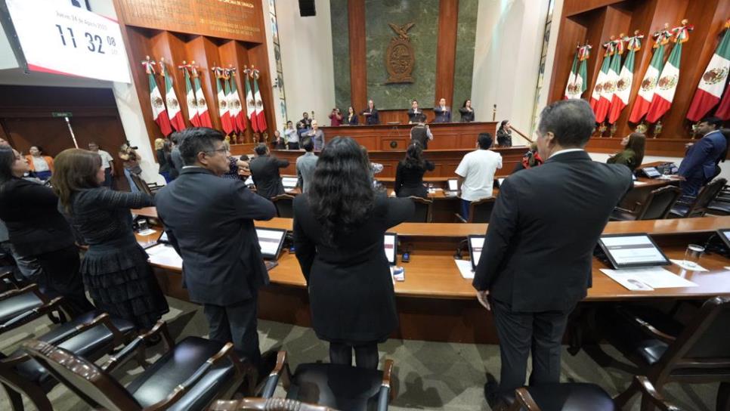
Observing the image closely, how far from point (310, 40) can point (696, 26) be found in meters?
9.60

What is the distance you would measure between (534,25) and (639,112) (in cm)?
345

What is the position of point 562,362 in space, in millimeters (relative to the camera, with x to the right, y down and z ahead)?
(1437, 1140, 1926)

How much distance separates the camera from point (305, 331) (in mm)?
2312

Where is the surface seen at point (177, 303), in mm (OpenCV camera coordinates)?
(-1961, 1026, 2777)

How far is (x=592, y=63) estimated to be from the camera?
6.51m

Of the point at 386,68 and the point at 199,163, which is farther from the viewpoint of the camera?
the point at 386,68

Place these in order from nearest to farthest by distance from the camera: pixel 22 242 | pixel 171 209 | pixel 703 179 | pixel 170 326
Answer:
pixel 171 209
pixel 22 242
pixel 170 326
pixel 703 179

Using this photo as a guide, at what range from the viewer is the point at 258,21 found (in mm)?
7836

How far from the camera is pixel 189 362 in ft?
4.49

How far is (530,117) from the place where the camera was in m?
7.65

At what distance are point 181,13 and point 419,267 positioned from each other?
28.6ft

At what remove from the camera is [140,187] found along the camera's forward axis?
14.5 ft

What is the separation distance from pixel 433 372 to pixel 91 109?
911 centimetres

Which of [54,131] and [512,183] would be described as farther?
[54,131]

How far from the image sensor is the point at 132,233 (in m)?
1.89

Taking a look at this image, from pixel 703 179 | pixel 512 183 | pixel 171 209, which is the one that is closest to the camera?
pixel 512 183

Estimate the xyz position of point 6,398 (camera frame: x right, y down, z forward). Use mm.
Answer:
(-2435, 1311, 1799)

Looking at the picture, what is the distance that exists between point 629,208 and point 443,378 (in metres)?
4.64

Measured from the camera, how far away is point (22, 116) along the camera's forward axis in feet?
18.4

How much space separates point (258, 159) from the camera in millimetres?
3805

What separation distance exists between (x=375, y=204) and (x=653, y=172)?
19.6ft

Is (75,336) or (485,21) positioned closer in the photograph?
(75,336)
